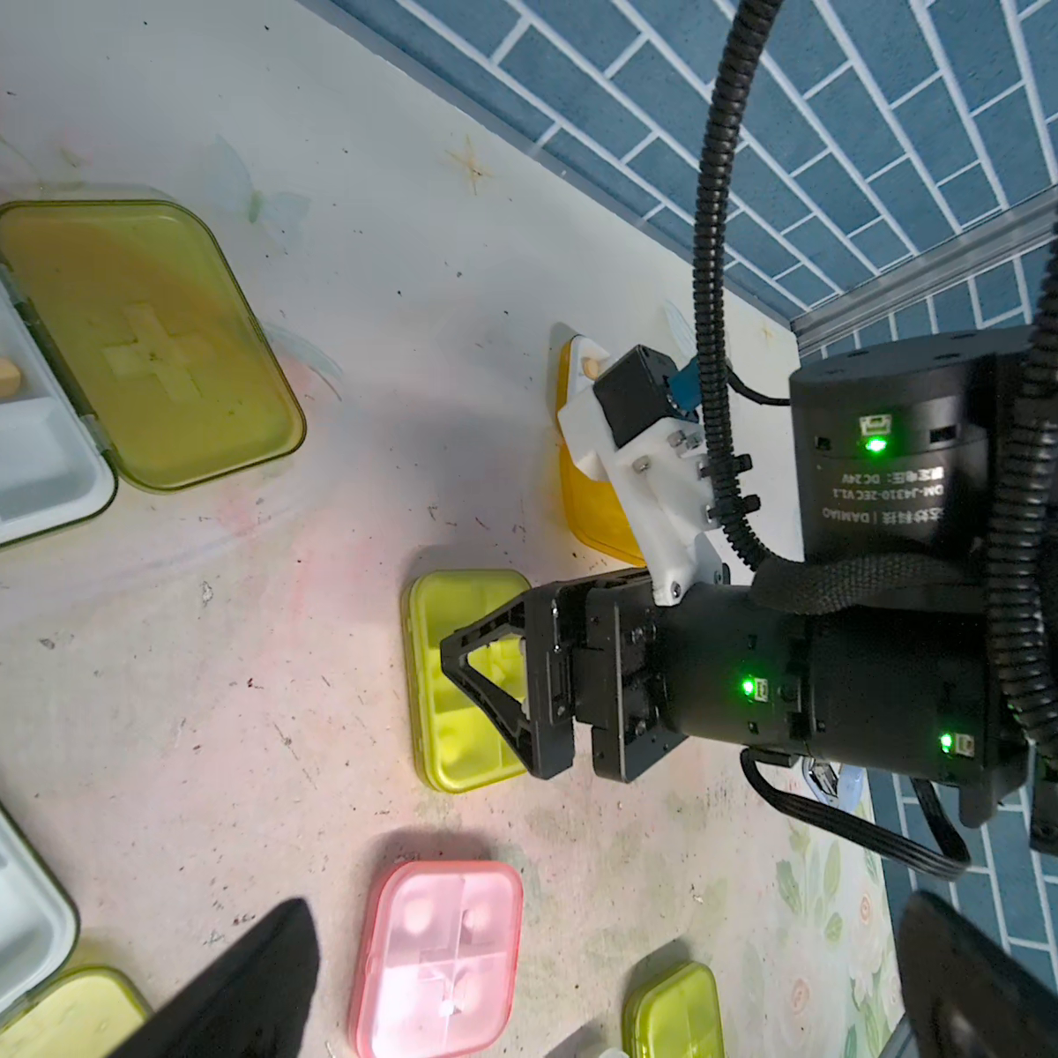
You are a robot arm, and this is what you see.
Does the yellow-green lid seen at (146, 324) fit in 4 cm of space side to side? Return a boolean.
false
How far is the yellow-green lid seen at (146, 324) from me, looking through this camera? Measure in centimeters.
approximately 22.6 cm
